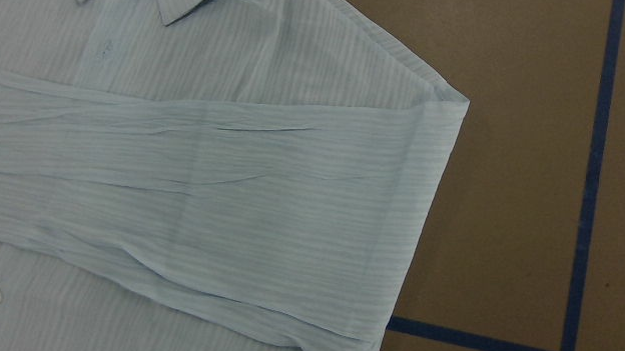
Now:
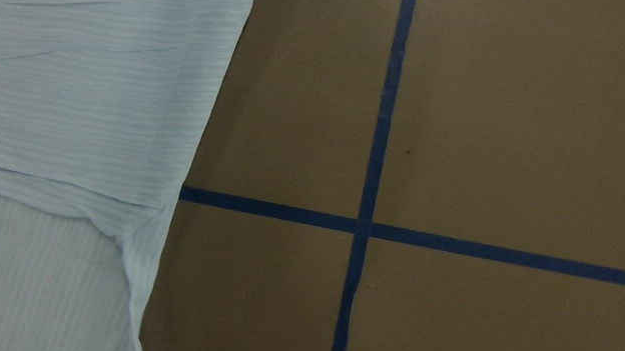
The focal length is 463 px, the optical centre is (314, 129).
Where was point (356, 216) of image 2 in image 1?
[558, 350]
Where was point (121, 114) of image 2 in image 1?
[329, 242]
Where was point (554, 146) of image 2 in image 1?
out of view
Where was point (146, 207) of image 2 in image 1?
[359, 340]
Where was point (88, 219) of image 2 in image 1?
[296, 348]
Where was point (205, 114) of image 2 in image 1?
[414, 246]
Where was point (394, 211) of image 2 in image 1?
[594, 345]
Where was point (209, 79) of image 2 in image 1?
[420, 212]
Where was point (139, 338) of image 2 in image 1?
out of view
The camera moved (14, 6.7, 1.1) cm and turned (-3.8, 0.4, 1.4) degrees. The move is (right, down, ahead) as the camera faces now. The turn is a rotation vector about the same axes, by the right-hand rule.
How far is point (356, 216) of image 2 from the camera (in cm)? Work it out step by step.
Same point in image 1: (558, 350)
Lens distortion: small
Corrected for the turn = (558, 350) rotated by (3.8, -0.4, -1.4) degrees = (552, 307)
Disparity in x = 552 - 356 = 196 px
Pixels from centre = 552 - 314 = 238 px
Depth = (focal length · move right - pixels from centre · move ahead) / disparity = (463 · 14 - 238 · 1.1) / 196 = (6482 - 261.8) / 196 = 6220.2 / 196 = 31.7 cm
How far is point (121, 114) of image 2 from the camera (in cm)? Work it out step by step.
Same point in image 1: (329, 242)
Lens distortion: small
Corrected for the turn = (329, 242) rotated by (3.8, -0.4, -1.4) degrees = (328, 210)
Disparity in x = 328 - 121 = 207 px
Pixels from centre = 328 - 314 = 14 px
Depth = (focal length · move right - pixels from centre · move ahead) / disparity = (463 · 14 - 14 · 1.1) / 207 = (6482 - 15.4) / 207 = 6466.6 / 207 = 31.2 cm
